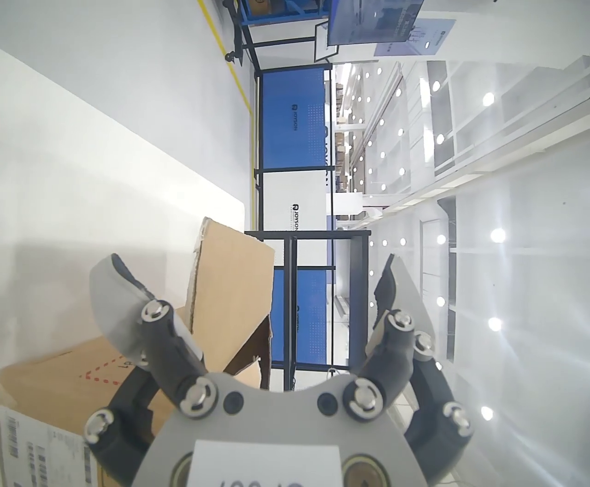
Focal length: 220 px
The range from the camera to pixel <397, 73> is 4.04 m.
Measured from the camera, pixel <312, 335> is 3.25 m away.
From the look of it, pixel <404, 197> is 5.11 m from the camera.
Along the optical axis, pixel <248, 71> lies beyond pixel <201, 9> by 1.33 m.
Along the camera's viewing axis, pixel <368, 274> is 0.93 m out.
